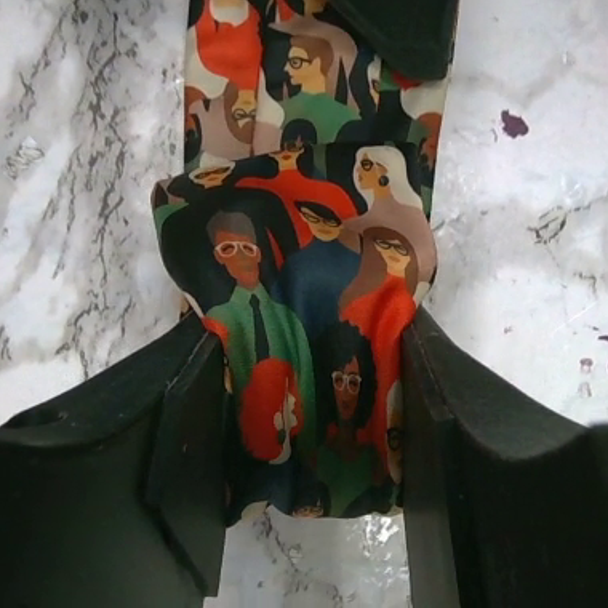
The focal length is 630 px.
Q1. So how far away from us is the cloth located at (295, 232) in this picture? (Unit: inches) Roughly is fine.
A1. 5 inches

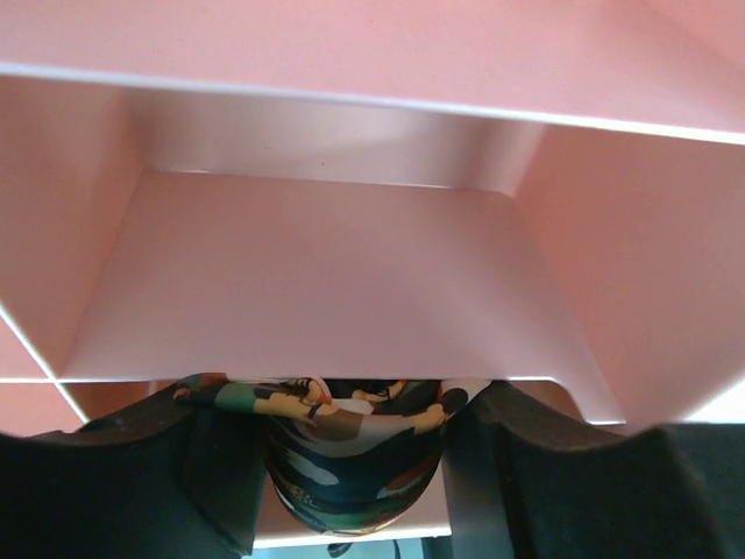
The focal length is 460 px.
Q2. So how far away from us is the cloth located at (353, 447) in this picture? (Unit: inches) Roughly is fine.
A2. 3 inches

